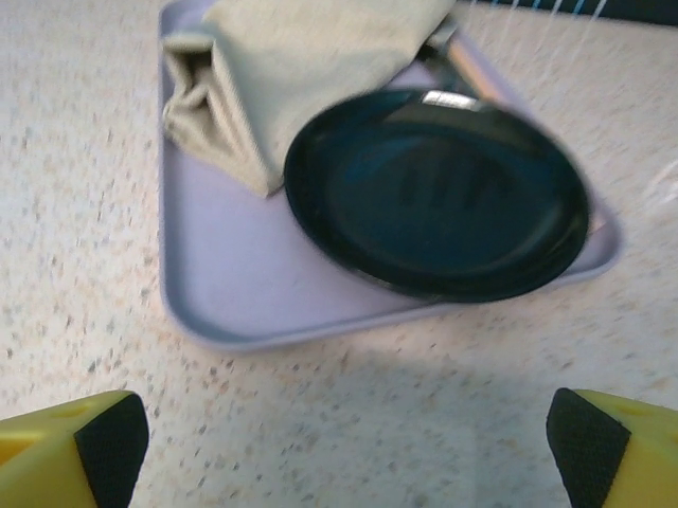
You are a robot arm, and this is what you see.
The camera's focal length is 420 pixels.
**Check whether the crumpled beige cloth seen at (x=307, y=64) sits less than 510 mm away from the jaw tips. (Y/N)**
Y

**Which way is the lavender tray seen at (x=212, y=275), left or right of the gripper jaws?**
left

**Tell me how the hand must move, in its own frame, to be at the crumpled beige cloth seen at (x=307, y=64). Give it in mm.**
left 23 mm, then up 67 mm, then forward 215 mm

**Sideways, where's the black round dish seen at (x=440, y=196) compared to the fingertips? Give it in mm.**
right 48 mm

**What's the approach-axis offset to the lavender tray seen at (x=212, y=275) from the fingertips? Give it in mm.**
roughly 95 mm

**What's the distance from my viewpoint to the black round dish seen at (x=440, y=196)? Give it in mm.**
roughly 208 mm

